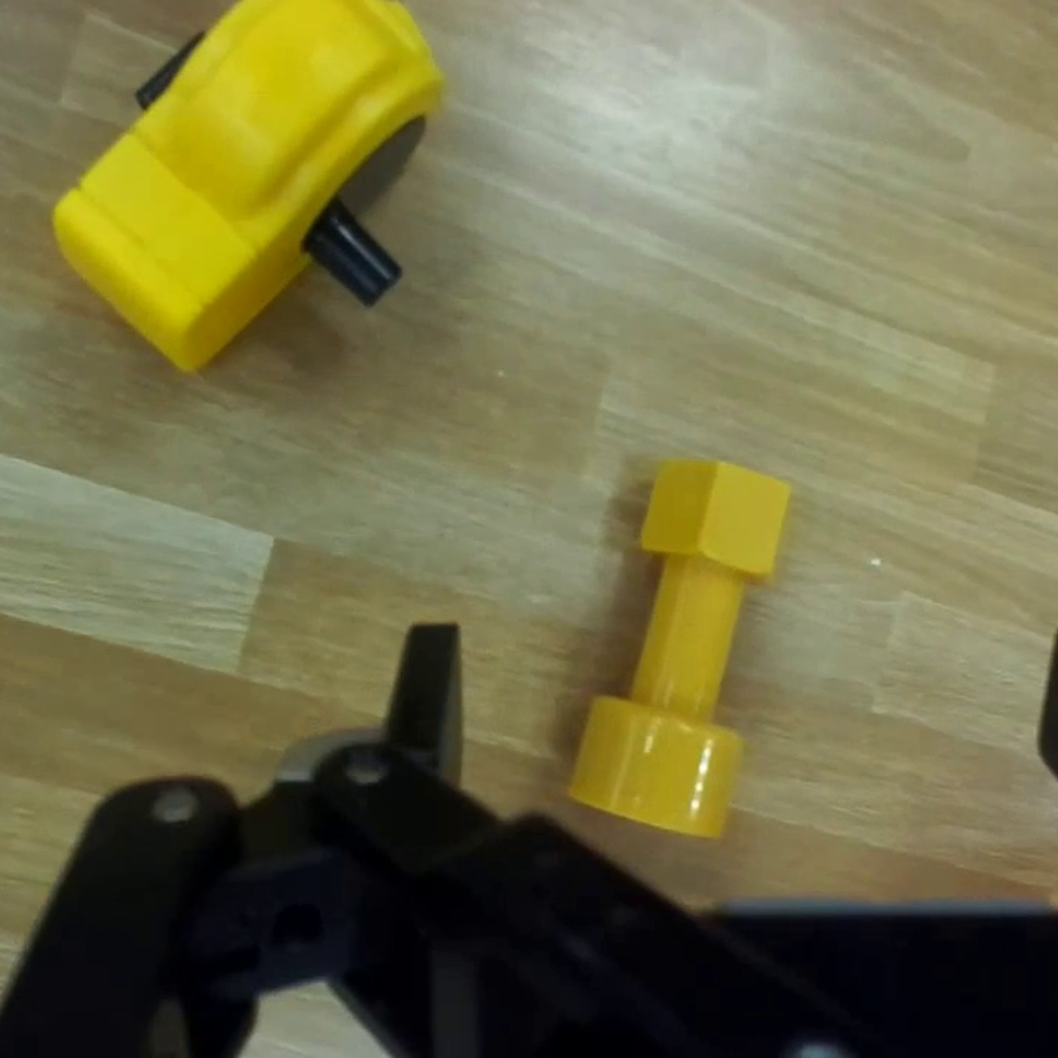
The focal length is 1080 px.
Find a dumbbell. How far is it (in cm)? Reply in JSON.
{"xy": [692, 632], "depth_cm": 20.0}
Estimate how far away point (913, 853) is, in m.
0.232
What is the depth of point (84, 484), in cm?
19.6
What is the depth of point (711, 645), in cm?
20.1
